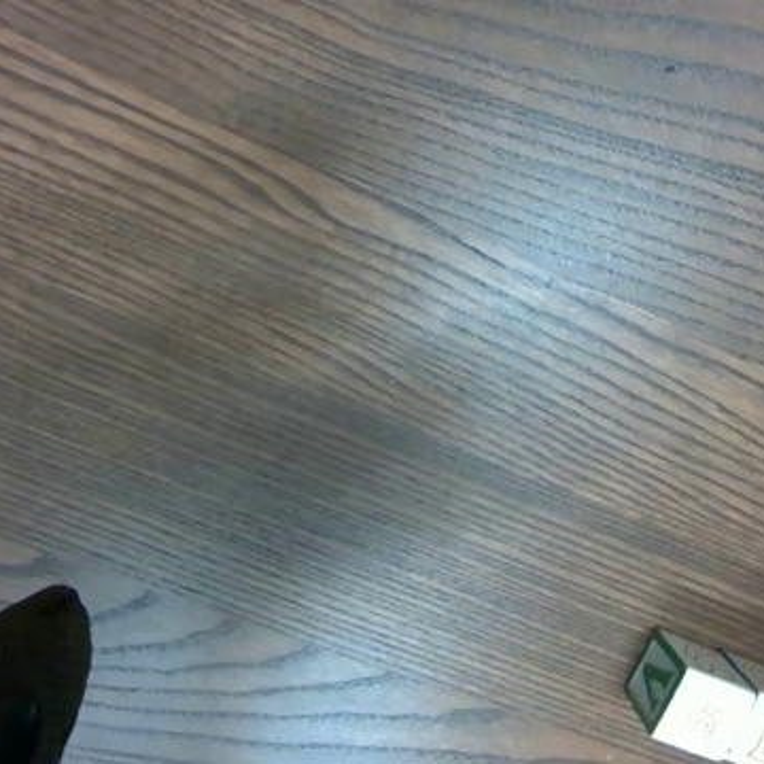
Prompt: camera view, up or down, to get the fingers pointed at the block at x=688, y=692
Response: down

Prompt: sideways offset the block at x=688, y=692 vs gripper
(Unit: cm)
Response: right: 8.9

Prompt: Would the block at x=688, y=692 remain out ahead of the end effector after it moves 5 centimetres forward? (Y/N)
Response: Y

